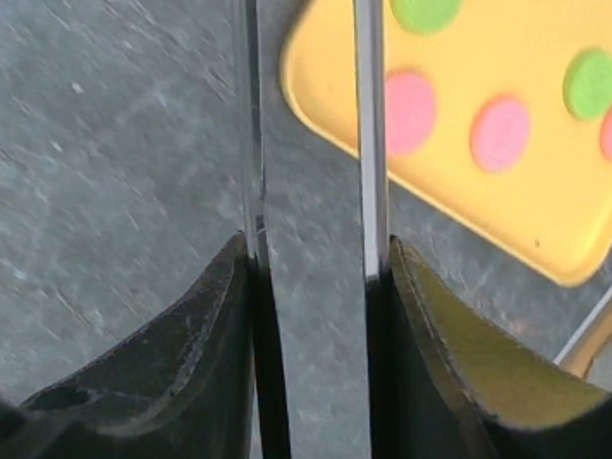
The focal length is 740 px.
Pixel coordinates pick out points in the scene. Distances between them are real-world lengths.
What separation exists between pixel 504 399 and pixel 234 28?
279 mm

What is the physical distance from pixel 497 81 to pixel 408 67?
0.226 ft

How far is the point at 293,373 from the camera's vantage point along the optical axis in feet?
1.386

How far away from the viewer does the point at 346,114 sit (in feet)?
1.233

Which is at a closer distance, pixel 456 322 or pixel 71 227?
pixel 456 322

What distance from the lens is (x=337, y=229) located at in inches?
15.90

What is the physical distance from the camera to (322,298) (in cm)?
41.5

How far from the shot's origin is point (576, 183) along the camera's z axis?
49.3 cm

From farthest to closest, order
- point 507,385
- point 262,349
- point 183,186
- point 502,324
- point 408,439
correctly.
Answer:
point 502,324, point 183,186, point 262,349, point 408,439, point 507,385

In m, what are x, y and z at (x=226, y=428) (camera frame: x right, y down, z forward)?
(-0.009, 0.023, 0.090)

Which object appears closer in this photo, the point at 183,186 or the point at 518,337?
the point at 183,186

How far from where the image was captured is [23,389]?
0.340 metres

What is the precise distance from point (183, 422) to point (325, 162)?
0.321 meters

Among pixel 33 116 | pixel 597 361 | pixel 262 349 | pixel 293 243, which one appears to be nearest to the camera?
pixel 262 349

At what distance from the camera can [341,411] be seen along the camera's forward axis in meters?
0.453

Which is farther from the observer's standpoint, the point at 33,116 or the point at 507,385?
the point at 33,116

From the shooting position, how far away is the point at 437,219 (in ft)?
1.446

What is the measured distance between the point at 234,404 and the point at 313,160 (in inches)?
11.39

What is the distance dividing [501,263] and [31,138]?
30.8cm

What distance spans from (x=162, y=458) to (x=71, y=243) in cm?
28.3

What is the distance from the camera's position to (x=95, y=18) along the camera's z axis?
298mm

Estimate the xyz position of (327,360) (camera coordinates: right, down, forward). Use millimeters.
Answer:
(13, 74, 433)

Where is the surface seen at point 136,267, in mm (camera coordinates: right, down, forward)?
(-78, 17, 348)
